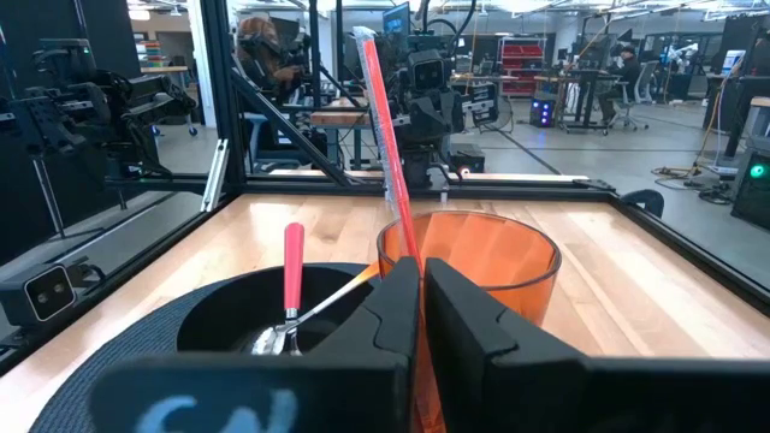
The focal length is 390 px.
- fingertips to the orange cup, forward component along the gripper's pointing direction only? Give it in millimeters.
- 108 mm
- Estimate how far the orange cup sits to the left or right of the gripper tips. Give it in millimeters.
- 57 mm right
